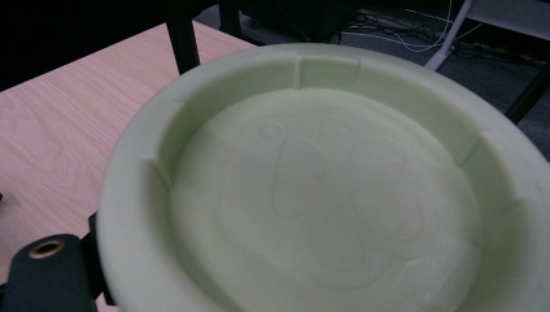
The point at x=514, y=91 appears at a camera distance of 5 ft.
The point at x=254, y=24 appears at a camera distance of 6 ft.
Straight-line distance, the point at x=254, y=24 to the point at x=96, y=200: 6 ft.
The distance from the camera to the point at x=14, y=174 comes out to 1 ft.
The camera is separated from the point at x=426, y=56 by 5 ft.
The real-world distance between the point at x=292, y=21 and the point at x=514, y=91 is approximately 4 ft.
